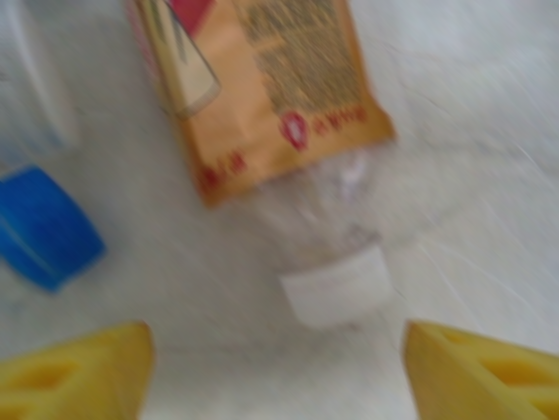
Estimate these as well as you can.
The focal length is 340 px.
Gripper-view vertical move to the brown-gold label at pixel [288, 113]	Up.
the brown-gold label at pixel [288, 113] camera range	72 millimeters.
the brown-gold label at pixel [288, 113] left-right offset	2 millimeters right.
